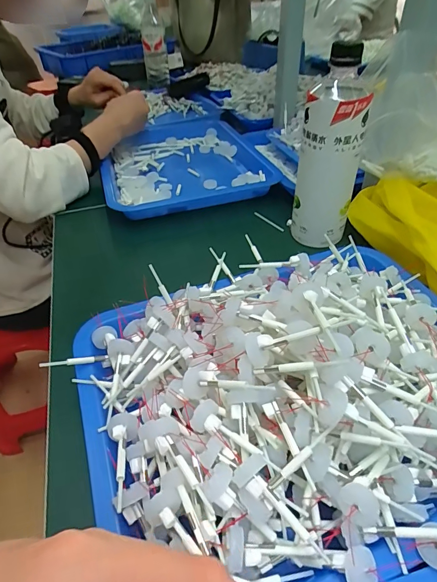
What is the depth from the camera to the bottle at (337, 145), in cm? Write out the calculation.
Opposite edges: (351, 43), (308, 247)
True size parallel to the image plane ≈ 23.7 cm
Apparent size = sqrt((351 - 308)^2 + (247 - 43)^2) = 208 px
Focal length ≈ 370 px
Depth = focal length * true size / apparent size = 370 * 23.7 / 208 = 42.2 cm
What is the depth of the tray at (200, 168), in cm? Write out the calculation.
Opposite edges: (106, 204), (277, 171)
True size parallel to the image plane ≈ 31.5 cm
Apparent size = sqrt((277 - 106)^2 + (204 - 171)^2) = 174 px
Depth = focal length * true size / apparent size = 370 * 31.5 / 174 = 67.0 cm
